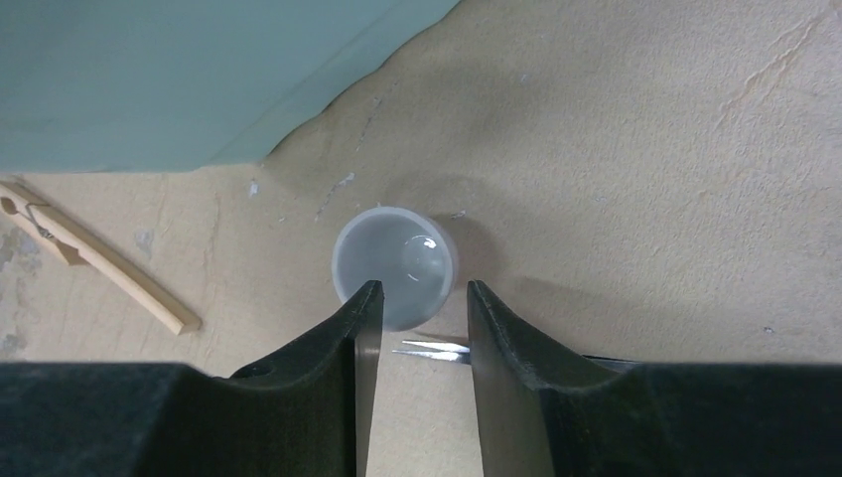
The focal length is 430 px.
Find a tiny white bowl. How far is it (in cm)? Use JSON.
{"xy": [394, 260], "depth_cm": 16.8}
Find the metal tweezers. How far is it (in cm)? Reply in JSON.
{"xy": [440, 348], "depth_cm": 18.9}
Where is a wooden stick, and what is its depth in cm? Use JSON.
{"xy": [93, 260], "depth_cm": 24.5}
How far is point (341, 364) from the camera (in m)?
0.081
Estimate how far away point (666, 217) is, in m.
0.154
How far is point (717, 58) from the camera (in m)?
0.145
